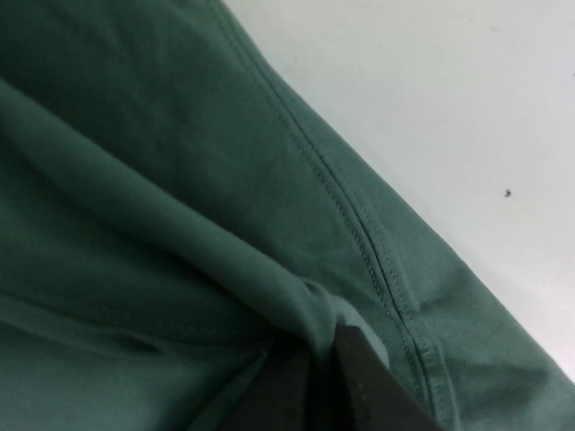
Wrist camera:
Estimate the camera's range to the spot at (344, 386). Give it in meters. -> 0.090 m
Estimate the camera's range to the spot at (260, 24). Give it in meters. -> 0.178 m
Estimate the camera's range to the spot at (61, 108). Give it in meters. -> 0.150 m
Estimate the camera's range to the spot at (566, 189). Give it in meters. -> 0.195 m
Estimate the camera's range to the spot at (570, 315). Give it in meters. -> 0.198 m
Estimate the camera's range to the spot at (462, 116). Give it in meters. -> 0.188 m
